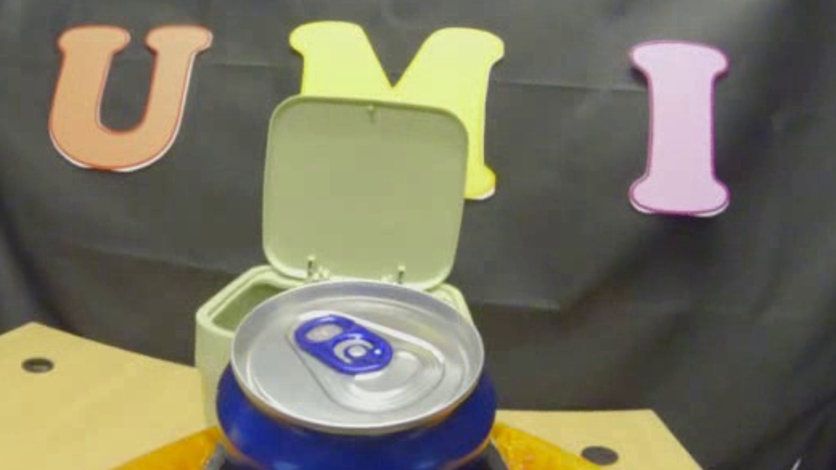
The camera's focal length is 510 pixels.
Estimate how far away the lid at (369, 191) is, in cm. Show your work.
Physical size ≈ 19.1 cm
Edge pixels: (264, 183), (462, 199)
Apparent size = sqrt((462 - 264)^2 + (199 - 183)^2) = 199 px
Distance = focal length * physical size / apparent size = 510 * 19.1 / 199 = 48.9 cm
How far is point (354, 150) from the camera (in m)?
0.486
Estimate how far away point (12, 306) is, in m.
0.877
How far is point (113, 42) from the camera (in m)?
0.832
